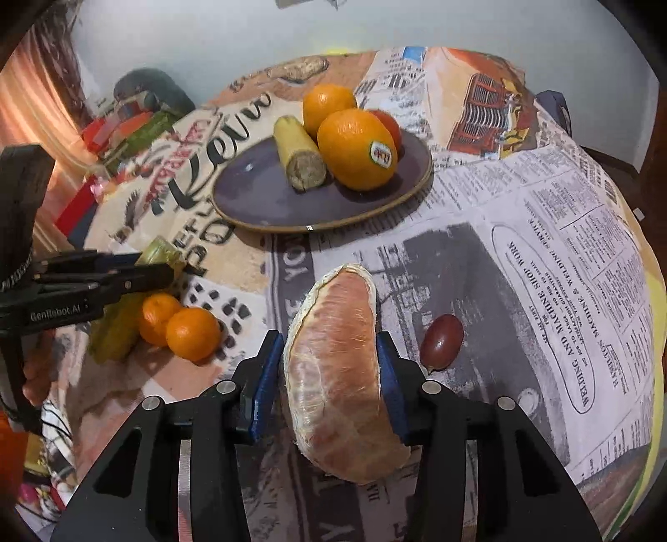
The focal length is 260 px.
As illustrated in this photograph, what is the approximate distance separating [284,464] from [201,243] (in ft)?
0.606

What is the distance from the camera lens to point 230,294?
0.165 m

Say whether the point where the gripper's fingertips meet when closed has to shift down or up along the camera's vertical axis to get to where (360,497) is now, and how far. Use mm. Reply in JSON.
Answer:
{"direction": "down", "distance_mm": 64}

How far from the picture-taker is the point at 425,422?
0.212 feet

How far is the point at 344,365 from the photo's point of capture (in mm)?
99

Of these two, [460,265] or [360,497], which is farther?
[460,265]

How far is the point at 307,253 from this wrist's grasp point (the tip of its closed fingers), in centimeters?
6.5

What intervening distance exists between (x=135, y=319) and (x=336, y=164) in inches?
6.97

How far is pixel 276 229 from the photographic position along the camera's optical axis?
0.153 m

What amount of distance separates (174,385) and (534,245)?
24.9 cm

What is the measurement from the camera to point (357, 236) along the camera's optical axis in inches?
6.51

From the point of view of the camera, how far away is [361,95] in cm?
31.6

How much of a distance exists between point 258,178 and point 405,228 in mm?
146

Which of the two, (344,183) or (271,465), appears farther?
(344,183)

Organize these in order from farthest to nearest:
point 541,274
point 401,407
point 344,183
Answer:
point 344,183 > point 541,274 > point 401,407

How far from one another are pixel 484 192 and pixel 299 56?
4.217ft

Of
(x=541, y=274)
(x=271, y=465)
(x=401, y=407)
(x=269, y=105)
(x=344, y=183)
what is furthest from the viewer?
(x=269, y=105)

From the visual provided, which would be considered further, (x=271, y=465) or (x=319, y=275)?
(x=319, y=275)

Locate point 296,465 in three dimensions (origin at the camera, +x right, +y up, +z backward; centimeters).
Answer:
(-1.4, -8.8, -9.7)

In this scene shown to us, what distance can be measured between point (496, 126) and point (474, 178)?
0.400 feet

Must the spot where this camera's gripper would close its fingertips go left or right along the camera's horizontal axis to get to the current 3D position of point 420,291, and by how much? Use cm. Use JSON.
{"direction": "right", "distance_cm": 5.1}

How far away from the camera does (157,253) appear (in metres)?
0.163

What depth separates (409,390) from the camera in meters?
0.077

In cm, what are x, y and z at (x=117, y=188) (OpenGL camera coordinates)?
(-33.5, 14.1, -29.6)

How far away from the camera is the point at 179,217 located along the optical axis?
244 millimetres

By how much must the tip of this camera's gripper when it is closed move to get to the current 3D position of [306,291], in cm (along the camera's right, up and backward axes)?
(-1.2, 2.8, -2.1)

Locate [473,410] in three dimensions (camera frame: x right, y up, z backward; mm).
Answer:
(47, -43, -64)
